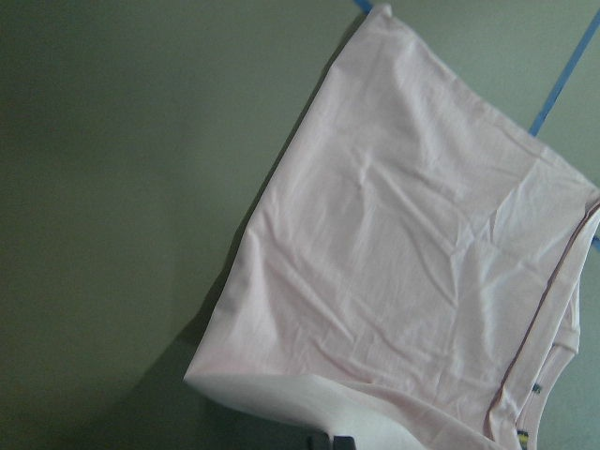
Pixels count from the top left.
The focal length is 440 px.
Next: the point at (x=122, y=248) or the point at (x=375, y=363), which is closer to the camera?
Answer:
the point at (x=122, y=248)
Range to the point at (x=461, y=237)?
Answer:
39.6 centimeters
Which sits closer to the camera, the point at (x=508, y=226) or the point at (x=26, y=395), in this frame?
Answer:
the point at (x=26, y=395)
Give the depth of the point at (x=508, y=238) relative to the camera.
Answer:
41.3 centimeters
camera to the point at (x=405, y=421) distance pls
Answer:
37.1 centimeters
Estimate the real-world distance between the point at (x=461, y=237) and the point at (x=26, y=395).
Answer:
36.0 centimeters
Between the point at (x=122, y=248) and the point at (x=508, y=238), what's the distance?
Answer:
33.9 centimeters
